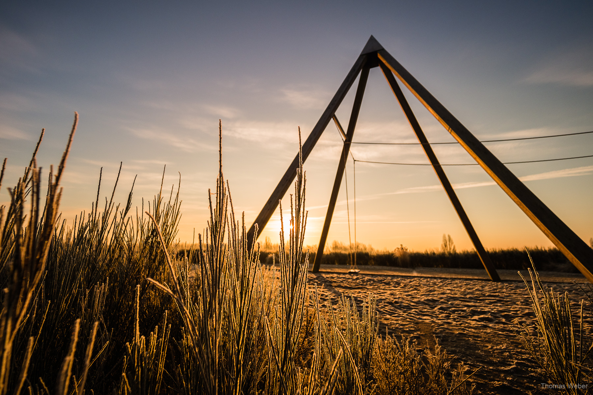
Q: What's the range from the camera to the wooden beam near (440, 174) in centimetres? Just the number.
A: 456
